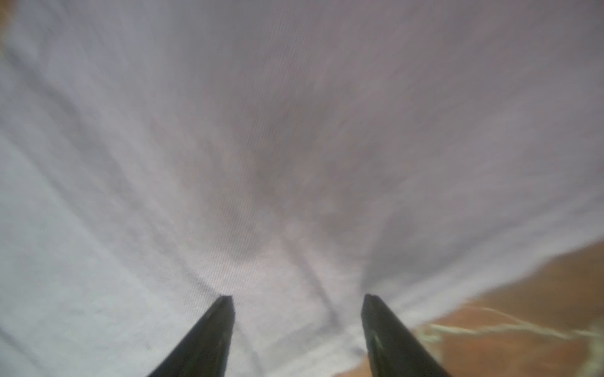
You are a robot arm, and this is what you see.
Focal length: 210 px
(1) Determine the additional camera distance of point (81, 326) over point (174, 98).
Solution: 4.9 centimetres
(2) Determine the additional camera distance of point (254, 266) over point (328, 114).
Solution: 2.8 centimetres
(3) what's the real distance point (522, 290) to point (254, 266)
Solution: 13.7 centimetres
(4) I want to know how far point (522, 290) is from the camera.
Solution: 10.4 centimetres
